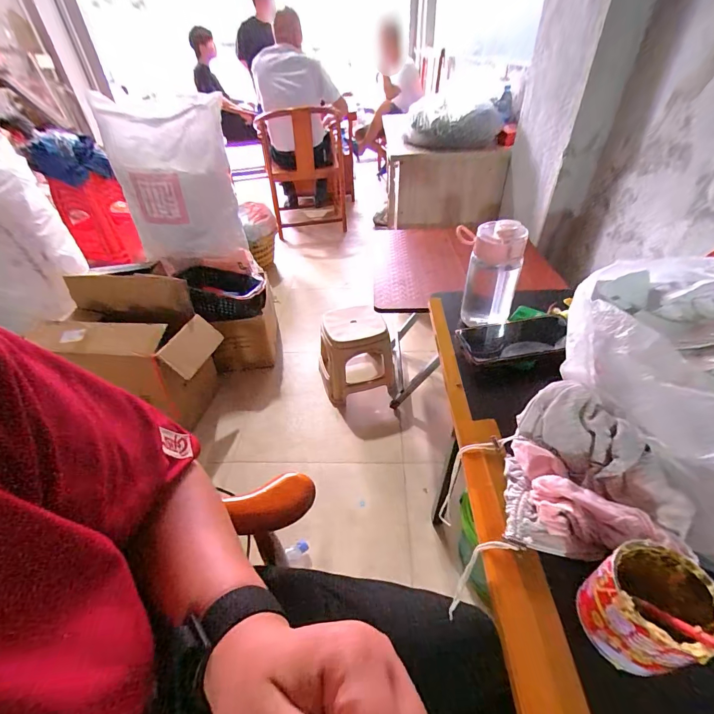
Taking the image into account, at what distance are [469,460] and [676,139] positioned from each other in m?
0.946

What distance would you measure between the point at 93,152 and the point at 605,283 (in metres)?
2.539

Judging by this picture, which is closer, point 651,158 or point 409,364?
point 651,158

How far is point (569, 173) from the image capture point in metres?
1.100

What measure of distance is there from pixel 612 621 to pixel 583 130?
3.982 ft

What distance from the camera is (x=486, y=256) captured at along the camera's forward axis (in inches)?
19.26

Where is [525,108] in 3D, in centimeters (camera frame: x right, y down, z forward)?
(59.6, -87.6, 127.0)

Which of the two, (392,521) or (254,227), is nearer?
(392,521)

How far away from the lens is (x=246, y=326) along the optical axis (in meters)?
1.454

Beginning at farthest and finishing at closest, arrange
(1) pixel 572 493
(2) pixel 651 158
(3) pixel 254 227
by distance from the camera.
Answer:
(3) pixel 254 227 → (2) pixel 651 158 → (1) pixel 572 493

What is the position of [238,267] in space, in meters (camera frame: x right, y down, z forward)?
(-0.539, -0.408, 1.639)

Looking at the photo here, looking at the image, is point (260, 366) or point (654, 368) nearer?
point (654, 368)

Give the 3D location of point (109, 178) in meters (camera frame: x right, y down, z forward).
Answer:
(-1.438, -1.038, 2.093)

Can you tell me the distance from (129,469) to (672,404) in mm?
459

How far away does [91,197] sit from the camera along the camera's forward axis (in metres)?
2.074

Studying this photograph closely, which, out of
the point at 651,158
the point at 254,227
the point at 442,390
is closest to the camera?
the point at 651,158

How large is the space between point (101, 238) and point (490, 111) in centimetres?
233.5

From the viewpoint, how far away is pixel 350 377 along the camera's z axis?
147.9 centimetres

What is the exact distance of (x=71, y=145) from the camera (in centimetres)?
192.5

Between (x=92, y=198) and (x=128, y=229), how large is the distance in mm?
223

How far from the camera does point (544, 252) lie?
1363 millimetres

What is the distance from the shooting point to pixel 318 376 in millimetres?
1572

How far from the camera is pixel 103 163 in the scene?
2019 millimetres
